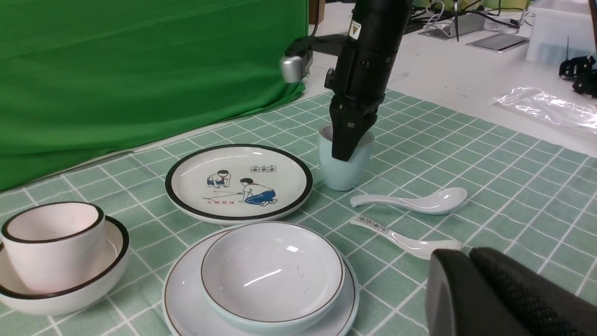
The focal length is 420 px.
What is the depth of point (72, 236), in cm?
33.9
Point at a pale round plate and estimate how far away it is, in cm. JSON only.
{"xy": [237, 183], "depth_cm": 57.5}
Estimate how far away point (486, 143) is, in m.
0.75
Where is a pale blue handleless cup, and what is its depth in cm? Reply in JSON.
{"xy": [343, 171], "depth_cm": 56.1}
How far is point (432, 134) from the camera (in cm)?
76.7
